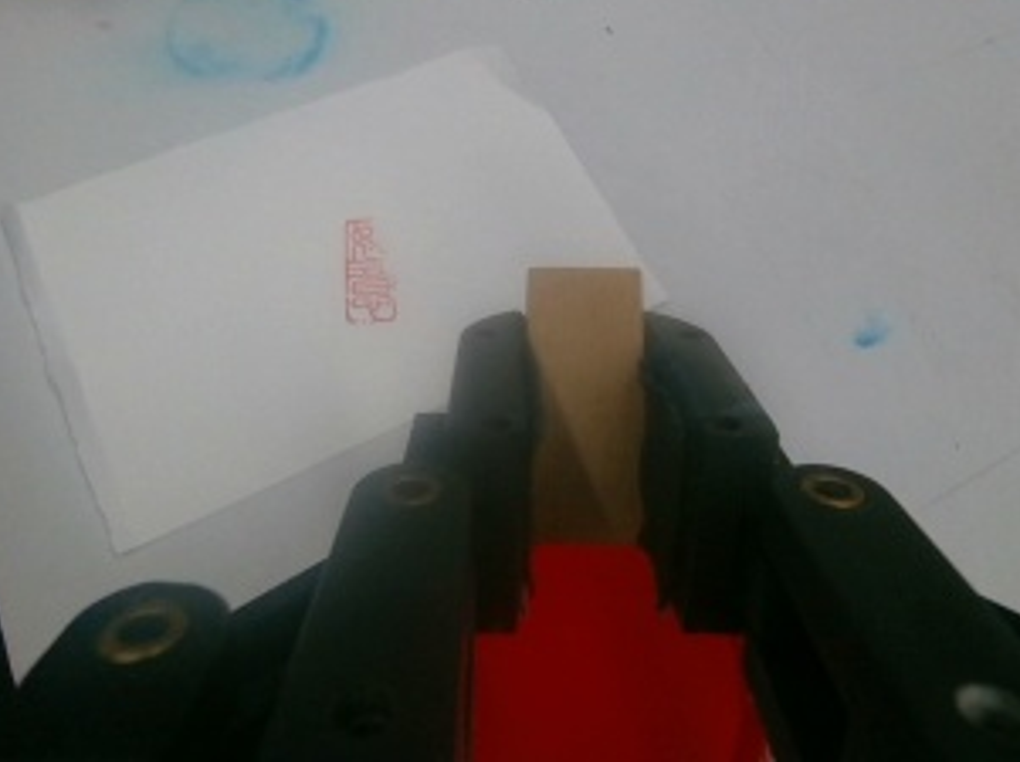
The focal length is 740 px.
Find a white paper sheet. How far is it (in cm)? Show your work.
Location: (266, 272)
Endpoints: (55, 384), (587, 180)
Size in pixels = √((587 - 55)² + (384 - 180)²) = 570 px
True size ≈ 15.1 cm
Depth = focal length × true size / size in pixels = 740 × 15.1 / 570 = 19.6 cm
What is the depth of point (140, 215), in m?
0.199
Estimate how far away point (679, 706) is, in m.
0.159
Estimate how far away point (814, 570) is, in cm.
6.3
